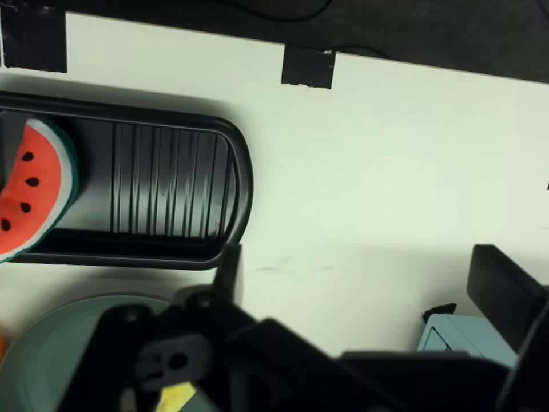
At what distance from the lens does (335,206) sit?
0.447 m

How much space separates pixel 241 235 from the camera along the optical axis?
0.411 meters

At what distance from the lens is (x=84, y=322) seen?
440mm

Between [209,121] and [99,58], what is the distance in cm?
10.8

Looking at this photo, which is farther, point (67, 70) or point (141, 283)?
point (141, 283)

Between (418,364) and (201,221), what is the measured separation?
34.9 centimetres

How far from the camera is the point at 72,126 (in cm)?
37.2

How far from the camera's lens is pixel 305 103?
0.404m

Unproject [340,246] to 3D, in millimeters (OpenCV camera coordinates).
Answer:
(73, 45, 466)

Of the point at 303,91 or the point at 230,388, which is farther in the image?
the point at 303,91

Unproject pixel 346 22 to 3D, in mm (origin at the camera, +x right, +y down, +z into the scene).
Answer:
(177, -454, 1043)

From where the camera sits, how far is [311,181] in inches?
17.06

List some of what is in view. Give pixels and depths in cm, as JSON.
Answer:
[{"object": "tray", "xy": [167, 178], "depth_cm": 40.5}, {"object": "slice", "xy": [27, 197], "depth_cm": 34.4}]

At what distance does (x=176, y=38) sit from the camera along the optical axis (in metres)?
0.365

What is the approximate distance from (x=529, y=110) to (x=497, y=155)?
0.055 m

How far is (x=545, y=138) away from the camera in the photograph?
461 millimetres

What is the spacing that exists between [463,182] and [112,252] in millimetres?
374

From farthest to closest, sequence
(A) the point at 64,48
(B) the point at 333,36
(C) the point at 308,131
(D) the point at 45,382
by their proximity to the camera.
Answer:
(B) the point at 333,36, (D) the point at 45,382, (C) the point at 308,131, (A) the point at 64,48
